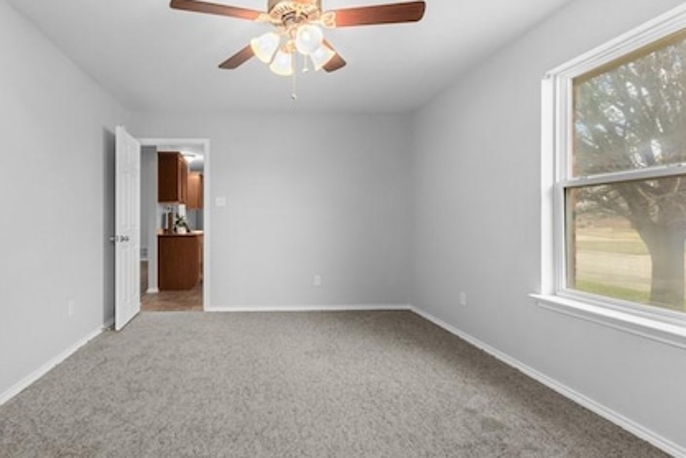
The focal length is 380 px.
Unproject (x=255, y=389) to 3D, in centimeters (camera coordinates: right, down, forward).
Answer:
(-58, 104, 236)

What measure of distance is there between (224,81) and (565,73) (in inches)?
104

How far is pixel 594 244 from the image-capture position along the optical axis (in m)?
2.72

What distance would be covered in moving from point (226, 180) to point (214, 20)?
2.25 m

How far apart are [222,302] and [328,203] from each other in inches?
70.3

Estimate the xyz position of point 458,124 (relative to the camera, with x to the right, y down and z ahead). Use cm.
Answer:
(103, -99, 395)

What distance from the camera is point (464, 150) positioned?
3.85 meters

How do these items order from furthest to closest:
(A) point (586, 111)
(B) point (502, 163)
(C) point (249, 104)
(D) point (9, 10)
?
1. (C) point (249, 104)
2. (B) point (502, 163)
3. (A) point (586, 111)
4. (D) point (9, 10)

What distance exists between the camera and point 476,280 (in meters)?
3.67

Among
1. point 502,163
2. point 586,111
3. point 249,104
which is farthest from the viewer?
point 249,104

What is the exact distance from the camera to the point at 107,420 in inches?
71.8

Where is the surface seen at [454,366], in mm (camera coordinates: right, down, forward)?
(785, 1033, 3037)

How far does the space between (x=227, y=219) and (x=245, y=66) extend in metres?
1.90

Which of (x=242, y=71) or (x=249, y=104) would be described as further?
(x=249, y=104)

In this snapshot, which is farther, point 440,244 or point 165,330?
point 440,244

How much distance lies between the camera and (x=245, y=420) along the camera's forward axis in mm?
1964

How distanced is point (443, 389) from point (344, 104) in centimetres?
315

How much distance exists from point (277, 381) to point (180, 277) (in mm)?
3982

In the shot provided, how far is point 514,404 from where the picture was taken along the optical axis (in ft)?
8.02

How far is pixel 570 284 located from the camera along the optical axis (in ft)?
9.49

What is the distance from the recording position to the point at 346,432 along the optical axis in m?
1.96

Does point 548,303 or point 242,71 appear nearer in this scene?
point 548,303

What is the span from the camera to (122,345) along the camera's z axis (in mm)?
3023
